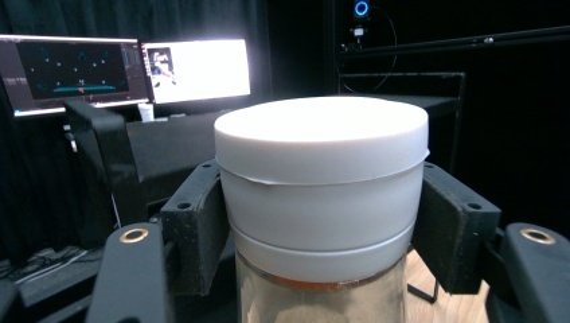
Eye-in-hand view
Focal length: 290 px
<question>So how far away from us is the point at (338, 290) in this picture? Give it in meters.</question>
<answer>0.070</answer>
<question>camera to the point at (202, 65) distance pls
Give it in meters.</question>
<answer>1.948</answer>
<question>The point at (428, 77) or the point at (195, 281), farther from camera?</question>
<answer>point at (428, 77)</answer>
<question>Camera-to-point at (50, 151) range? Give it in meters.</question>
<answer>1.719</answer>
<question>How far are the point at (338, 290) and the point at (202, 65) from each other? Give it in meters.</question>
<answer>2.075</answer>
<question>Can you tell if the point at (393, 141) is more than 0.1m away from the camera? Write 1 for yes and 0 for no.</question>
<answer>0</answer>
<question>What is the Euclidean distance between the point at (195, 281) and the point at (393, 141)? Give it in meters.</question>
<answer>0.059</answer>
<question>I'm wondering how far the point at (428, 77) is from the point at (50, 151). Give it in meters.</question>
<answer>2.052</answer>
